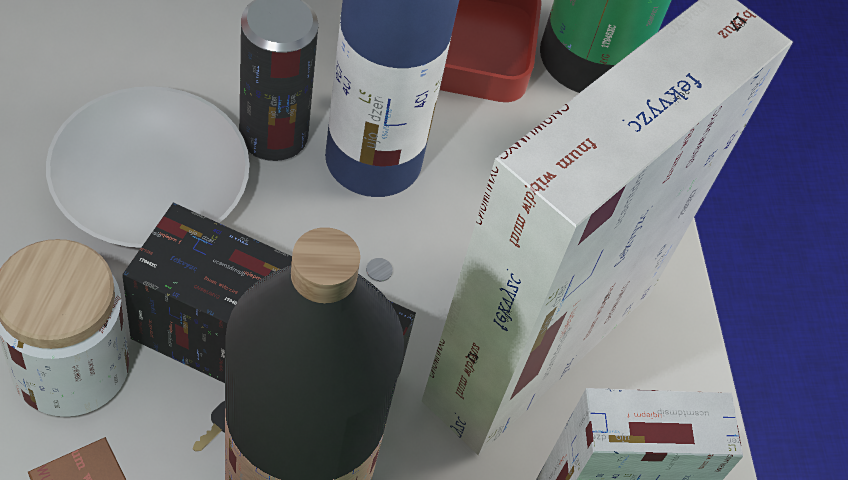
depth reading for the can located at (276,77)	34.2 inches
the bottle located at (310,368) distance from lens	22.7 inches
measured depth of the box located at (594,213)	24.5 inches
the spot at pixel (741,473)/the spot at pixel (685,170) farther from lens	the spot at pixel (741,473)
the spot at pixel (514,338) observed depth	28.3 inches
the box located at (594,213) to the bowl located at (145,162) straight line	17.0 inches
